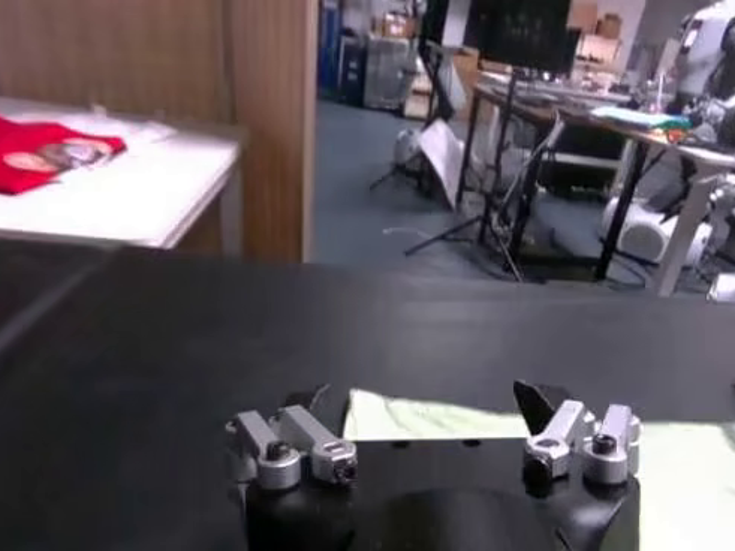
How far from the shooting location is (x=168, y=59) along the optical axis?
1148 millimetres

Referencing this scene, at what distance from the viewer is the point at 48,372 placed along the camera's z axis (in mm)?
327

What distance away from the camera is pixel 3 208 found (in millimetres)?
538

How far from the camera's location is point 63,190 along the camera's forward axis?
1.981 feet

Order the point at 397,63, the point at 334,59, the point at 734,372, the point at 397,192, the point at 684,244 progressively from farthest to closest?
the point at 334,59 > the point at 397,63 > the point at 397,192 > the point at 684,244 > the point at 734,372

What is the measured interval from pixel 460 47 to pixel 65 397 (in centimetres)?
277.3

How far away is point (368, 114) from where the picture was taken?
5.783 m

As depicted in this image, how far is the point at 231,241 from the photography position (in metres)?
1.080

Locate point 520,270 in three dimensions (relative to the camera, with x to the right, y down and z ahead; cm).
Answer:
(76.3, -2.6, 239.8)

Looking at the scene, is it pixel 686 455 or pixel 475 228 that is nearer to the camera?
pixel 686 455

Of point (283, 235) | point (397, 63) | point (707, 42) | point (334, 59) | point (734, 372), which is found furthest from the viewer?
point (334, 59)

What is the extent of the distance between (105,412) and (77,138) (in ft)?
1.803

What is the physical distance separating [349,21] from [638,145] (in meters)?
5.763

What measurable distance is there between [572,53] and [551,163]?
2.635 feet

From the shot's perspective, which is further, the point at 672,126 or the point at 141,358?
the point at 672,126

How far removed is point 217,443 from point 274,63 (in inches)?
31.60

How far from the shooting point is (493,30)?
76.65 inches

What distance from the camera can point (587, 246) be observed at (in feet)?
9.219

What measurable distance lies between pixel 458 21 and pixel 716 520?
2795 mm

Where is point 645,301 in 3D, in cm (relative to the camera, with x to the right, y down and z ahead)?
(28.8, 2.7, 48.4)

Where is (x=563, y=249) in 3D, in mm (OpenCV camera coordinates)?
(1117, -149, 2714)

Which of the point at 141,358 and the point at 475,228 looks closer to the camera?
the point at 141,358

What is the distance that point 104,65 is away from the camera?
112.4 cm
